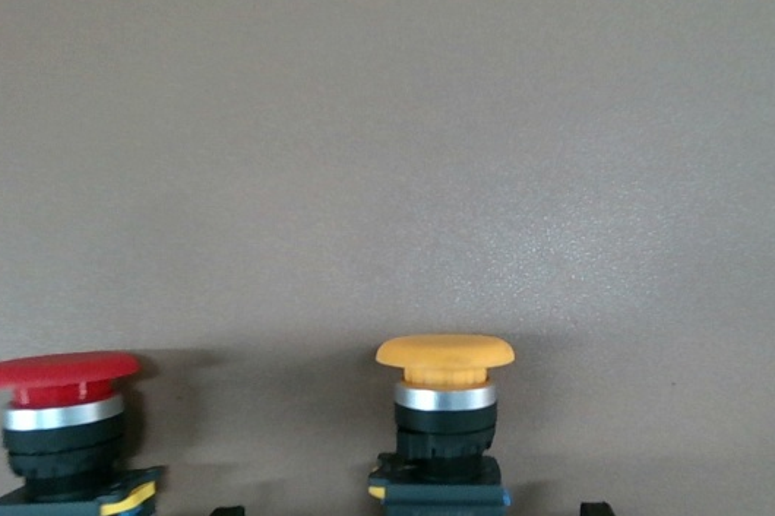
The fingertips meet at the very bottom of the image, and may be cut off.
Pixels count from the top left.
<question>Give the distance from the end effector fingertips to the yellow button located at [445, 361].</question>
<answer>46 millimetres</answer>
